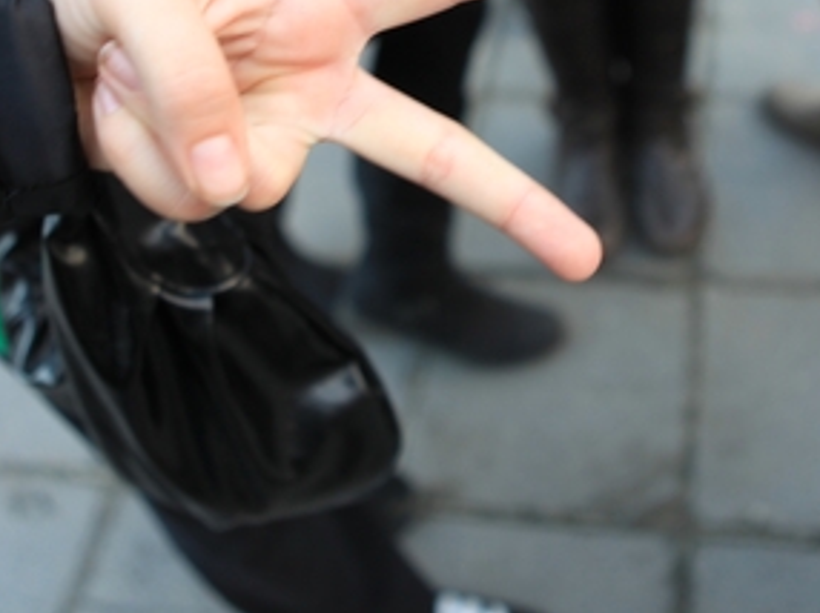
the black shoe near (460, 319) distance from the black boot near (660, 93):
36 centimetres
distance from camera to the black boot near (660, 93):
200 centimetres
the black shoe near (460, 319) vs the black leather handbag near (193, 362) closest:
the black leather handbag
point (276, 474)-to-point (721, 285) depth gap:
66 centimetres
viewer distance to point (652, 1):
193 centimetres
point (600, 436) distance from viewpoint:
179 centimetres
estimated 3D distance, point (721, 285) to the black leather handbag near (193, 362):
84 centimetres
